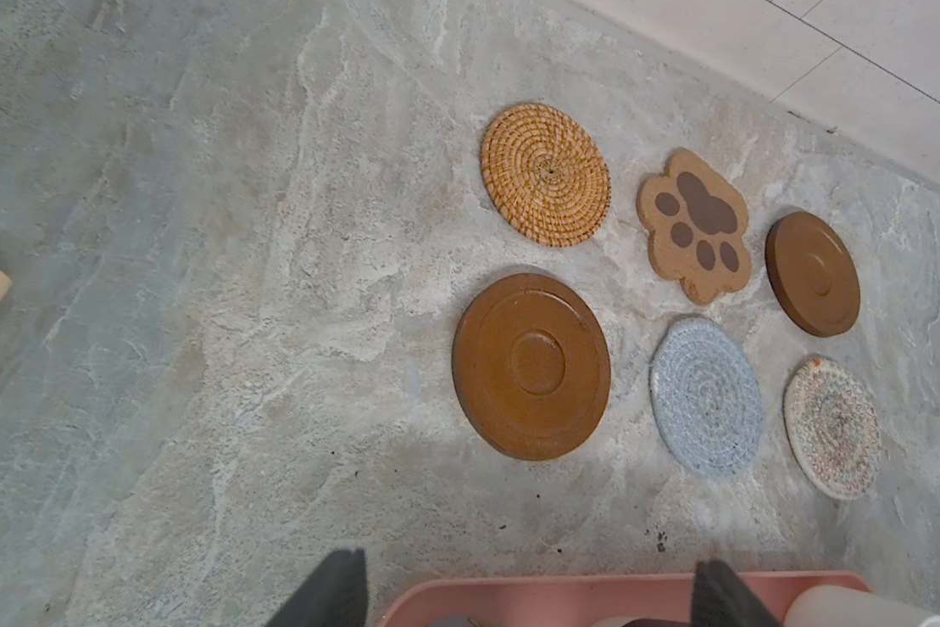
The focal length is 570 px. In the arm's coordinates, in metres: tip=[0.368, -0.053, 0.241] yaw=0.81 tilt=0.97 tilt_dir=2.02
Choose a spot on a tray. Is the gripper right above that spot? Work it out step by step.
Tray: pixel (549, 609)
Spot straight below the gripper: (309, 547)
Error right in the image ≈ 0.133 m
Error up in the image ≈ -0.032 m
Image right, in the arm's axes = (cos(yaw), sin(yaw)) = (cos(0.81), sin(0.81)) = (0.689, 0.724)
Image up, in the arm's axes = (-sin(yaw), cos(yaw)) = (-0.724, 0.689)
Move = error right × image right + error up × image up = 0.133 × (0.689, 0.724) + (-0.032) × (-0.724, 0.689) = (0.115, 0.074) m
New position = tip + move = (0.368, -0.053) + (0.115, 0.074) = (0.483, 0.021) m
Length of the move = √(0.115² + 0.074²) = 0.137 m
Lined up (within 0.02 m)? 0.137 ≥ 0.02, so no
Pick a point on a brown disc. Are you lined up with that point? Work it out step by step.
Brown disc: pixel (532, 348)
Spot straight below the gripper: (309, 547)
Error right in the image ≈ 0.120 m
Error up in the image ≈ 0.106 m
Image right, in the arm's axes = (cos(yaw), sin(yaw)) = (cos(0.81), sin(0.81)) = (0.689, 0.724)
Image up, in the arm's axes = (-sin(yaw), cos(yaw)) = (-0.724, 0.689)
Move = error right × image right + error up × image up = 0.120 × (0.689, 0.724) + 0.106 × (-0.724, 0.689) = (0.006, 0.160) m
New position = tip + move = (0.368, -0.053) + (0.006, 0.160) = (0.374, 0.107) m
Length of the move = √(0.006² + 0.160²) = 0.160 m
Lined up (within 0.02 m)? 0.160 ≥ 0.02, so no
